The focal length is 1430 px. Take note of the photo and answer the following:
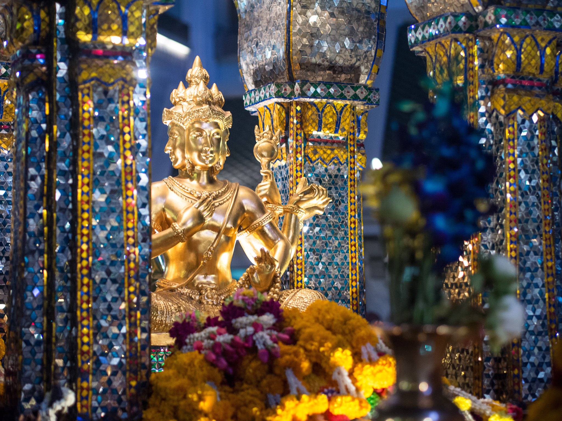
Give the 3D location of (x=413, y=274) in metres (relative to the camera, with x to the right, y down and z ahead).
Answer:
(0.46, 0.22, 4.95)

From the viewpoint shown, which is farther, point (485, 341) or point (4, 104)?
point (4, 104)

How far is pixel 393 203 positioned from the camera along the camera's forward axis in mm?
4793

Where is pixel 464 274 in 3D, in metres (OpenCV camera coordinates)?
(1.16, 0.40, 9.03)

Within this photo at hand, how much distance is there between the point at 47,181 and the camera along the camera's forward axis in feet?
22.7

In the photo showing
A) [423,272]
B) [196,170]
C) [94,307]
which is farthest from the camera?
[196,170]

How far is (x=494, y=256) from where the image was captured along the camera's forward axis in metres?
4.91

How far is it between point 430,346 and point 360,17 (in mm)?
6517

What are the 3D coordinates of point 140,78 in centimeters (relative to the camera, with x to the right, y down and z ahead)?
(-69, -65, 703)

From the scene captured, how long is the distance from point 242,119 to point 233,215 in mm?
5986

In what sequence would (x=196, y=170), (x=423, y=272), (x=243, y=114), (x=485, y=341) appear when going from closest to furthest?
(x=423, y=272)
(x=485, y=341)
(x=196, y=170)
(x=243, y=114)

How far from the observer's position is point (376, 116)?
1652 cm

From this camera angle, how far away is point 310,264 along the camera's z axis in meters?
11.2

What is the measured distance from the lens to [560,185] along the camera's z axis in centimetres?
904

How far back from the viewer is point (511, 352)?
28.2 feet

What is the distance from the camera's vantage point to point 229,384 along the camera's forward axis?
6930mm

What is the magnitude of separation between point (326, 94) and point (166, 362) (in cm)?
438

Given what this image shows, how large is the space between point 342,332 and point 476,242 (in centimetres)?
192

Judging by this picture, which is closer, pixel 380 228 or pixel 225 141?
pixel 380 228

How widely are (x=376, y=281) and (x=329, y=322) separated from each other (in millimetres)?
8399

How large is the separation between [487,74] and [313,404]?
3.15 m

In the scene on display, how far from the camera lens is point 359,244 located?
1134 centimetres

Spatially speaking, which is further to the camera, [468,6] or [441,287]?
[468,6]
